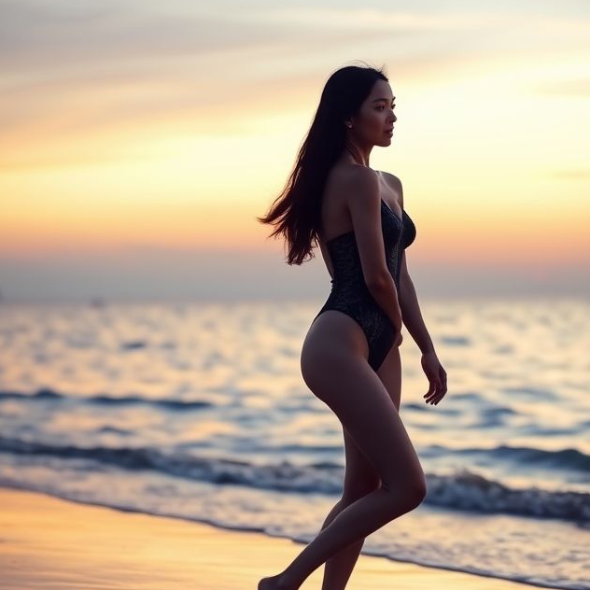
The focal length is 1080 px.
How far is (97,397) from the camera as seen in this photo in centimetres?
2277

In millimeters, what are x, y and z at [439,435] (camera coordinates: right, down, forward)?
(2090, 2037, 15615)

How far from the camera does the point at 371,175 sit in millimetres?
3982

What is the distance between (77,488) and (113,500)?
94cm

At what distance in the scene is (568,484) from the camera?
37.3 feet

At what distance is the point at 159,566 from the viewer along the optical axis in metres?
6.35

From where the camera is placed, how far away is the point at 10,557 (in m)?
6.40

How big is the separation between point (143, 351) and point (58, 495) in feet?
99.5

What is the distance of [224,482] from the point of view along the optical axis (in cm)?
1139

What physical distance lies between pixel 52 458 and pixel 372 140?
9.90m

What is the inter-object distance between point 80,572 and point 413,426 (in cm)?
1121

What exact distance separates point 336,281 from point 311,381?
0.39 meters

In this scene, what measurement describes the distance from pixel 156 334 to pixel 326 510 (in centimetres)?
4613

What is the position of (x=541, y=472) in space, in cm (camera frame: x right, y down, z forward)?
(280, 202, 1217)

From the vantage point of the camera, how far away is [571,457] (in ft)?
42.6

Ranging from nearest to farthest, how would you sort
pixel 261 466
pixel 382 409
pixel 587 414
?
1. pixel 382 409
2. pixel 261 466
3. pixel 587 414

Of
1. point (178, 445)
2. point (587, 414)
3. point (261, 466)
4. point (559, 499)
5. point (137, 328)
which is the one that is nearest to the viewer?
point (559, 499)

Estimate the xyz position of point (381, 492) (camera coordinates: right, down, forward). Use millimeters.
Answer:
(314, 719, 3932)

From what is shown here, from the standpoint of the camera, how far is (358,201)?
397cm

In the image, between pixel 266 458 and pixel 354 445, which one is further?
pixel 266 458

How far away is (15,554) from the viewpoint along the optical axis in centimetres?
654

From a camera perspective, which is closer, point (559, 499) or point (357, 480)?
point (357, 480)

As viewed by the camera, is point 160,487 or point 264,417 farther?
point 264,417
